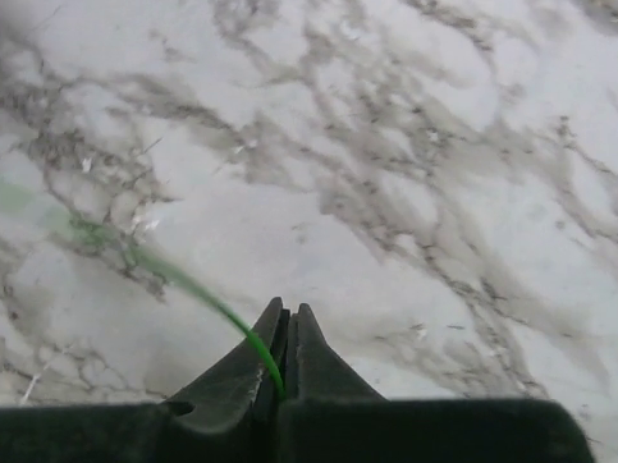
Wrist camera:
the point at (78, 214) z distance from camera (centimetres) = 28.0
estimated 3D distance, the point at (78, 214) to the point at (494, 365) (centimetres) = 24.4
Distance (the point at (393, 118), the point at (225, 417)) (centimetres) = 26.5
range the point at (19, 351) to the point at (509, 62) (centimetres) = 33.4
